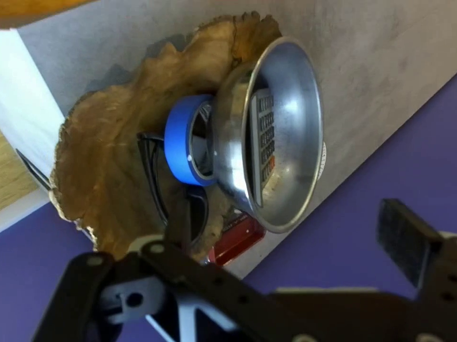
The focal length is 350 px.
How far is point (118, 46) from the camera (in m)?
0.329
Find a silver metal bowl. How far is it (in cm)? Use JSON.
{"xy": [282, 71], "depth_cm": 38.8}
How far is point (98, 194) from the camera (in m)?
0.320
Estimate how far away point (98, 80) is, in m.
0.326
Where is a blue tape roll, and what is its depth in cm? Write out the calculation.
Position in the image: (184, 112)
Edge pixels: (188, 96), (190, 183)
Size in pixels = √((190 − 188)² + (183 − 96)²) = 87 px
Physical size ≈ 8.7 cm
Distance = focal length × physical size / size in pixels = 350 × 8.7 / 87 = 35.0 cm
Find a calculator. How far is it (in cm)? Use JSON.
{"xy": [263, 100], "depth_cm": 30.7}
